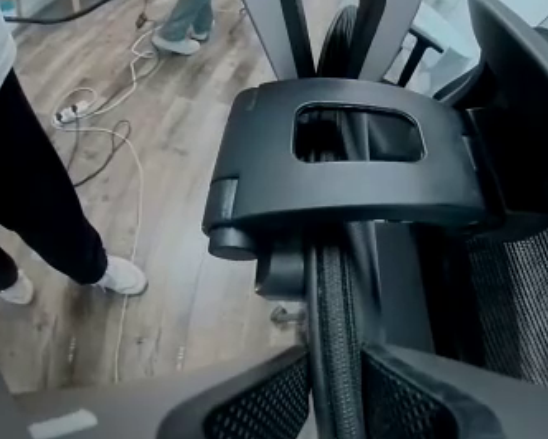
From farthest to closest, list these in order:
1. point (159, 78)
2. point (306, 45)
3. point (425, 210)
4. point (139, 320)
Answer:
1. point (159, 78)
2. point (139, 320)
3. point (306, 45)
4. point (425, 210)

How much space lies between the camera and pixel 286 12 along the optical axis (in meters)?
0.126

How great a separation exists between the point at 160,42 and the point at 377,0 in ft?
5.434

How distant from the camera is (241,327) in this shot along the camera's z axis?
86.7 cm

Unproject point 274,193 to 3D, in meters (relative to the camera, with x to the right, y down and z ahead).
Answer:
(0.000, -0.011, 0.105)

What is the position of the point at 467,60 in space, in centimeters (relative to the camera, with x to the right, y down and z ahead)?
(95.6, -87.5, 92.4)

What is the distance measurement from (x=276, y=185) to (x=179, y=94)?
135.1 cm

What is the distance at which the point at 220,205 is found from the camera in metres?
0.113

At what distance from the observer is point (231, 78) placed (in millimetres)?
1340

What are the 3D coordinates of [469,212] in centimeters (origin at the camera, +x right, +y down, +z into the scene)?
(8.5, -0.4, 8.8)

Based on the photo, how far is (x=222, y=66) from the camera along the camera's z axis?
1360mm

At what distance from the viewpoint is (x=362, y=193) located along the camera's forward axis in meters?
0.096

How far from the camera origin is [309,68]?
0.149 meters

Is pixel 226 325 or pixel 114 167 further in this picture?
pixel 114 167

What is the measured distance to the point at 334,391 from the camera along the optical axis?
88mm

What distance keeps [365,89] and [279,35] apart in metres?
0.069

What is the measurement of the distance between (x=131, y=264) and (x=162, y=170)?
39.6cm

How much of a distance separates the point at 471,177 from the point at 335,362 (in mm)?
103

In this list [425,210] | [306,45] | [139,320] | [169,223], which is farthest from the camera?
[169,223]

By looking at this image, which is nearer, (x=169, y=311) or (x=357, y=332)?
(x=357, y=332)

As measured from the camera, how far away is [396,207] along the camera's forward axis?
9.3 cm

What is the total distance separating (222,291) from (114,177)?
2.047 ft

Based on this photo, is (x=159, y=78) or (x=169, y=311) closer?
(x=169, y=311)
